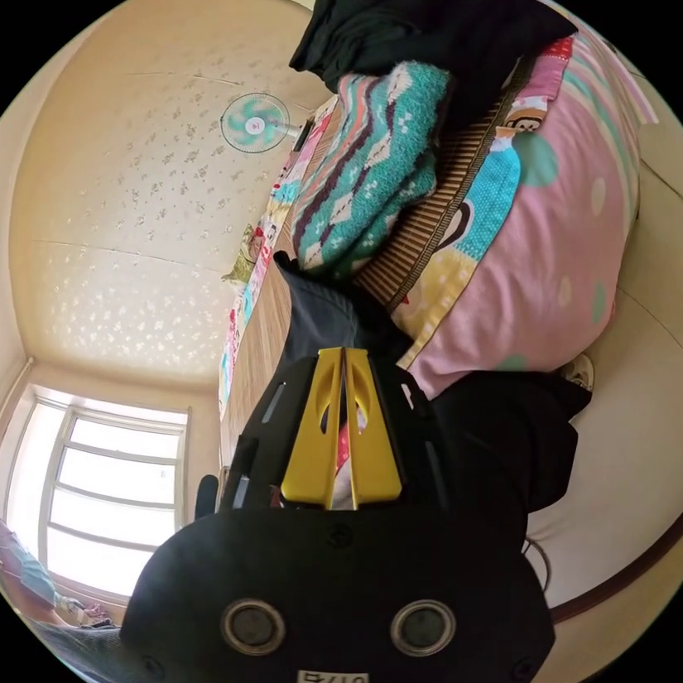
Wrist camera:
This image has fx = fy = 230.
The spot at pixel [258, 214] and the spot at pixel [464, 242] differ in depth, and the closer of them is the spot at pixel [464, 242].
From the spot at pixel [136, 360] to the spot at pixel [177, 404] it is 69 cm.
Measured point to point, the spot at pixel [464, 242] and the spot at pixel [192, 245] are 207 cm apart.
From the camera, the spot at pixel [177, 404] is more distant than the spot at pixel [192, 245] by 58 cm.
The Euclidean distance from the spot at pixel [258, 214] to the spot at pixel [366, 367] measures 200 cm.
The estimated depth of the spot at pixel [136, 360] from the camera is 195 cm.
In camera coordinates, the spot at pixel [366, 367] has a depth of 11 cm.
Looking through the camera, the spot at pixel [374, 372] is about 10 cm away.
